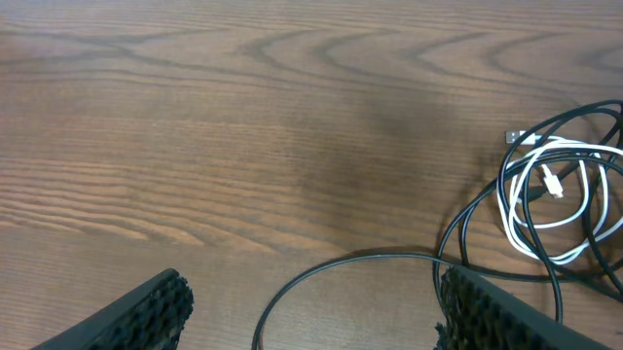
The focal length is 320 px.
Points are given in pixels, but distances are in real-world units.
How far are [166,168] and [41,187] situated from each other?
0.482 feet

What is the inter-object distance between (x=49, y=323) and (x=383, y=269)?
0.320m

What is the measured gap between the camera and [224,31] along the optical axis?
1.382 ft

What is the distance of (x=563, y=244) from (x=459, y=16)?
29.2 centimetres

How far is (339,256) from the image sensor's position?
29.9 centimetres

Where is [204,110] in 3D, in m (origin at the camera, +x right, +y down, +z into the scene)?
(-0.129, -0.077, 0.375)

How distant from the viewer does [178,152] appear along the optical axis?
35.6 centimetres

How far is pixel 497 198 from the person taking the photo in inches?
12.11

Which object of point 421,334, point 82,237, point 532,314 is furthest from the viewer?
point 82,237

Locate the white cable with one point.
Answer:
(552,184)

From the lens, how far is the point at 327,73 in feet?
1.251

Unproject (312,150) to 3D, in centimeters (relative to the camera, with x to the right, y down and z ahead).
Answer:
(-0.1, -2.7, 34.4)

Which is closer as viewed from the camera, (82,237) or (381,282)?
(381,282)

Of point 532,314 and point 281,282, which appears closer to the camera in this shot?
point 532,314

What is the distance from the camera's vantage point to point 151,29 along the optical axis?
1.423ft

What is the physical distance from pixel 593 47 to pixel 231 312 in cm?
49.2

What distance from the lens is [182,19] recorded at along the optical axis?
0.436 m

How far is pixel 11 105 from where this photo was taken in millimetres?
403
